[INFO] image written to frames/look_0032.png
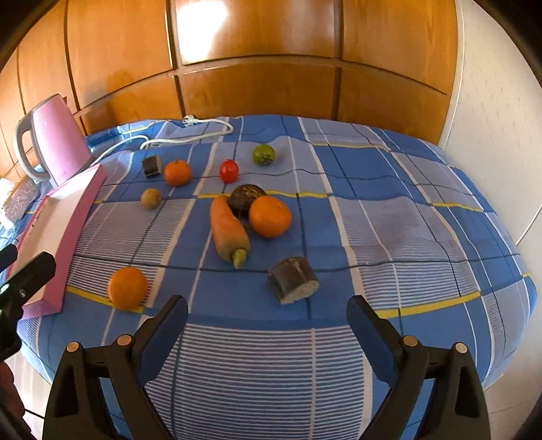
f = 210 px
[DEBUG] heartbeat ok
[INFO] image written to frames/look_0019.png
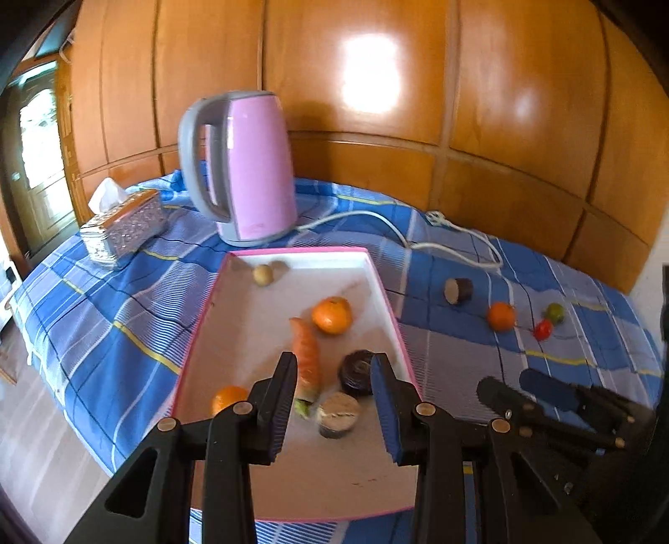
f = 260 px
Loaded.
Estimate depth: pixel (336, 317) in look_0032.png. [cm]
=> 13.9 centimeters
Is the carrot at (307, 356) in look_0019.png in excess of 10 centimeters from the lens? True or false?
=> True
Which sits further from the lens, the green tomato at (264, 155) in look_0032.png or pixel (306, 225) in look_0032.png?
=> The green tomato at (264, 155) in look_0032.png
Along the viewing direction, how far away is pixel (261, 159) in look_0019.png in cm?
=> 31.3 centimeters
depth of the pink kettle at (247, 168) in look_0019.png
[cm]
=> 30.9 centimeters
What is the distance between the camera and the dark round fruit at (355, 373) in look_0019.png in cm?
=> 19.6 centimeters
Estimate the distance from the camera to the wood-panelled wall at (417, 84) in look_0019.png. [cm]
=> 34.0 centimeters
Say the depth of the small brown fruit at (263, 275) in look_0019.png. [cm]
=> 30.4 centimeters
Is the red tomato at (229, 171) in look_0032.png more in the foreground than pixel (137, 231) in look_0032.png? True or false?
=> False
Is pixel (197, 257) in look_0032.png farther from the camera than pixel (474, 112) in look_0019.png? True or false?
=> False
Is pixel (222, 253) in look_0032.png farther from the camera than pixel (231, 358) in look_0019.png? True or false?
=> False
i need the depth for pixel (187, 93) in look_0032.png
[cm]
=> 40.0 centimeters
